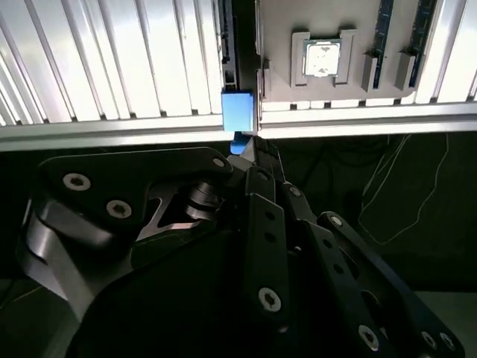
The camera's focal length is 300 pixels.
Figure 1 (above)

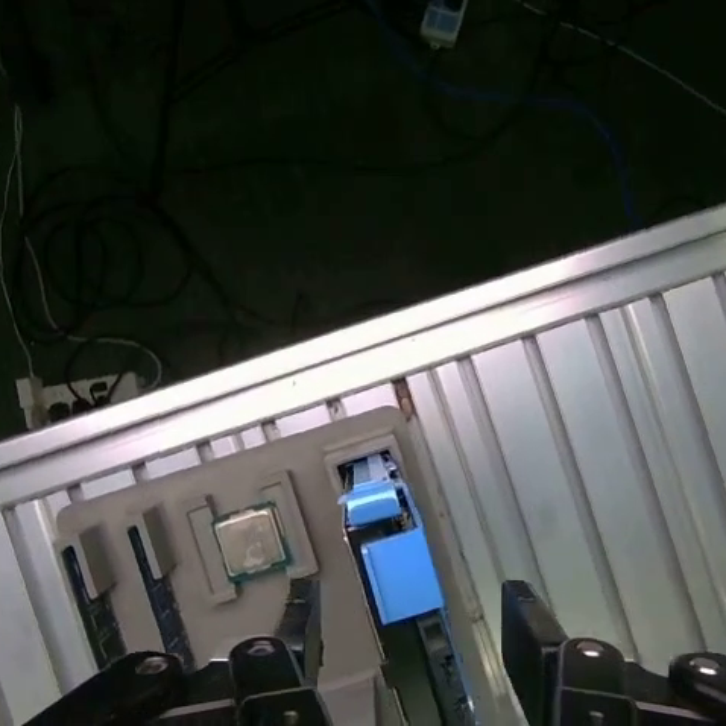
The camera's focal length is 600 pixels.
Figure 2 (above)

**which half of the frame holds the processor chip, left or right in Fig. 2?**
left

